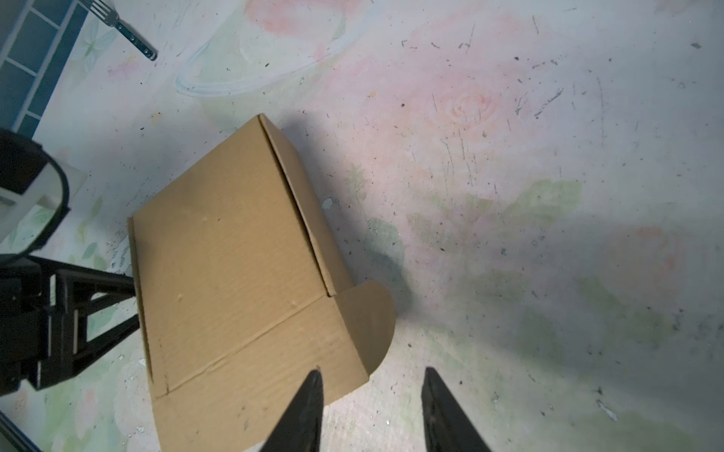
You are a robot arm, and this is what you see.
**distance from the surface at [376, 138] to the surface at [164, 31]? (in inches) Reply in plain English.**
Close to 15.3 inches.

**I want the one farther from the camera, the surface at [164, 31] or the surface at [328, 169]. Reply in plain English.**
That's the surface at [164, 31].

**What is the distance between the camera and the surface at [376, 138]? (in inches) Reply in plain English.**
It's roughly 9.1 inches from the lens.

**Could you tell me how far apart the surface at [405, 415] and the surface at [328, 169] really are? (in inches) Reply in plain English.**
About 7.7 inches.

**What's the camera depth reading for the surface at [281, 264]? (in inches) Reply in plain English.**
Looks like 6.6 inches.

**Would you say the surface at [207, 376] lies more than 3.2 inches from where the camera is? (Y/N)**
Y.

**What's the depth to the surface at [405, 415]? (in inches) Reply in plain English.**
Maybe 7.0 inches.

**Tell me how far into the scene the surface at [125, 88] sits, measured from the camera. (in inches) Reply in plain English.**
It's about 14.6 inches away.

